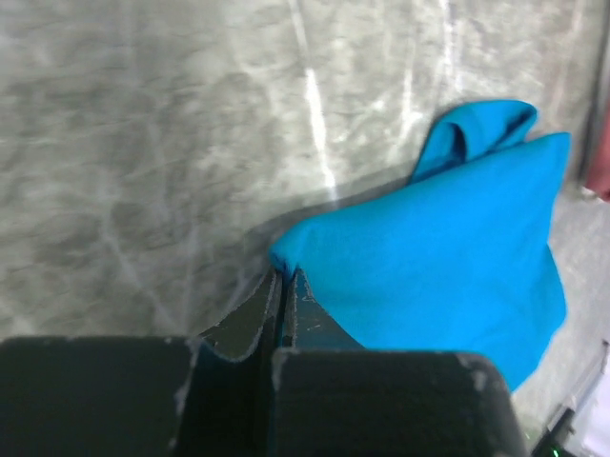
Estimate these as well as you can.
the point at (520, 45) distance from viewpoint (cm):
24.6
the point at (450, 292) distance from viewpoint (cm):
21.6
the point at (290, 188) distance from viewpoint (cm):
15.7
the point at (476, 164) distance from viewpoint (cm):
21.4
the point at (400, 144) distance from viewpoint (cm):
19.4
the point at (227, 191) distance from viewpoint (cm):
13.9
